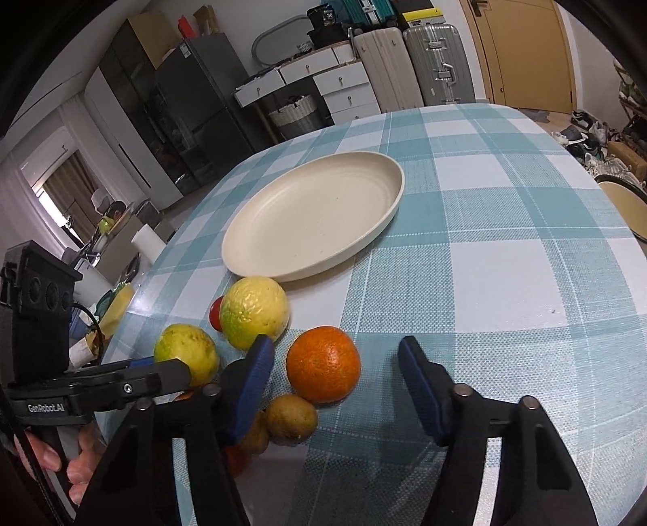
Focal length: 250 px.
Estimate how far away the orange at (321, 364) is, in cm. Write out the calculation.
Actual size ≈ 4.0 cm
Opposite edges: (286, 372), (359, 357)
Size in pixels = √((359 - 286)² + (372 - 357)²) = 75 px
Depth = focal length × actual size / size in pixels = 250 × 4.0 / 75 = 13.3 cm
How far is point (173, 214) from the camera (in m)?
2.587
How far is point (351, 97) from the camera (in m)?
1.420
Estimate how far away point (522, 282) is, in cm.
13.4
